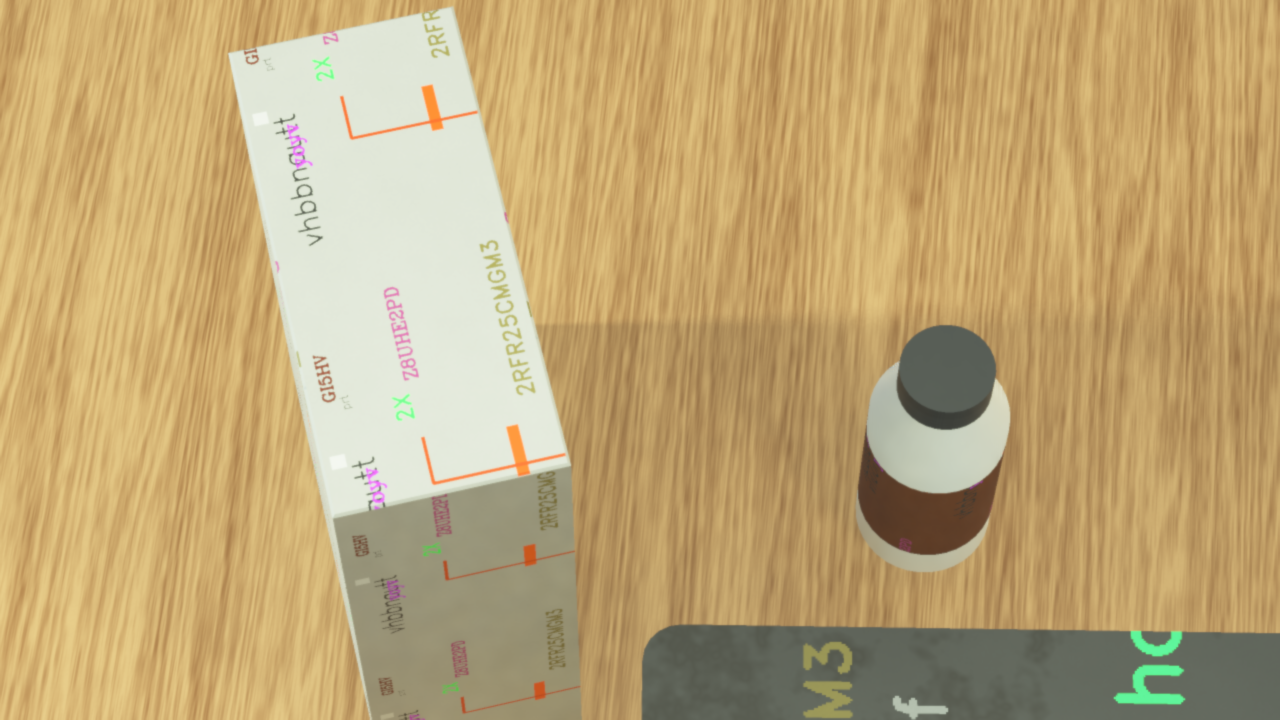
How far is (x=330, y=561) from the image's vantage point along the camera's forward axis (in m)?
1.200

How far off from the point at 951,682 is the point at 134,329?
0.305m

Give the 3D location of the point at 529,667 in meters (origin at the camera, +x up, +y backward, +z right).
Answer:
(-0.095, -1.114, -0.034)

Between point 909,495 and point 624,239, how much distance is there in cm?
16.5

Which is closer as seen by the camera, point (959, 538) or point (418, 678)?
point (418, 678)

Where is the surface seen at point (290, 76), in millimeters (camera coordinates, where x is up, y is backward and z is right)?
(82, -1038, -101)

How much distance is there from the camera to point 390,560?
1.014 m

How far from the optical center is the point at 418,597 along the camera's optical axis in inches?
41.05

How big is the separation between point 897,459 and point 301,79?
23.0 centimetres

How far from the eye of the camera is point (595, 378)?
1.230 m

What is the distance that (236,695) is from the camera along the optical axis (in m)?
1.180

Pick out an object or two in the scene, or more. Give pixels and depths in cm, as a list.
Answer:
- box (417,371): 99.7 cm

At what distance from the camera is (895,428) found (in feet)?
3.692

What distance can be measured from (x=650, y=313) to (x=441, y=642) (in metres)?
0.201

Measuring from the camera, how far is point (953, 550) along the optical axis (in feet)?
3.892

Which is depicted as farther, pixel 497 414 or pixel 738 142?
pixel 738 142

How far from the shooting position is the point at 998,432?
1.130 metres

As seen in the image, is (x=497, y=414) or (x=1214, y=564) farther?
(x=1214, y=564)
